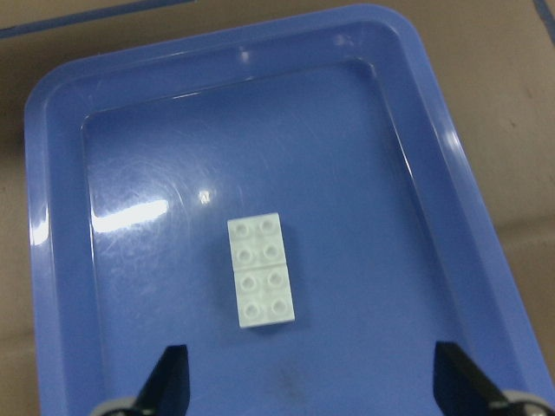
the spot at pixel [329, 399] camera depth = 23.4 cm
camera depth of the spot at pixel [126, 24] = 31.5 cm
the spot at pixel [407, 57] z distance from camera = 26.4 cm
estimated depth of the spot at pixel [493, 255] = 22.4 cm
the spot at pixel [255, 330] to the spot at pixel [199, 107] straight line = 16.1 cm
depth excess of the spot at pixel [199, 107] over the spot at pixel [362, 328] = 4.7 cm
